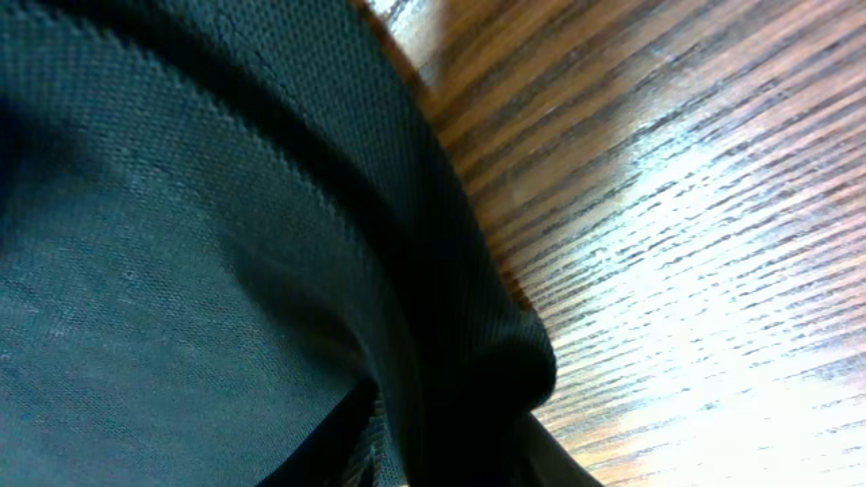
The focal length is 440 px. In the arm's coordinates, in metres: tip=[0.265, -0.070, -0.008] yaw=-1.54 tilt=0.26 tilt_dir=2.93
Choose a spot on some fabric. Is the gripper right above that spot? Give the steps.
Fabric: pixel (248, 265)
Spot straight below the gripper: (428, 398)
Offset right in the image ≈ -0.030 m
Offset up in the image ≈ 0.038 m
Image right, in the arm's axes = (cos(yaw), sin(yaw)) = (cos(-1.54), sin(-1.54)) = (0.031, -1.000)
Image up, in the arm's axes = (-sin(yaw), cos(yaw)) = (1.000, 0.031)
Move = offset right × image right + offset up × image up = -0.030 × (0.031, -1.000) + 0.038 × (1.000, 0.031) = (0.037, 0.031) m
New position = tip + move = (0.265, -0.070) + (0.037, 0.031) = (0.302, -0.039) m
Length of the move = √(0.037² + 0.031²) = 0.048 m
Lined up (within 0.02 m)? 0.048 ≥ 0.02, so no
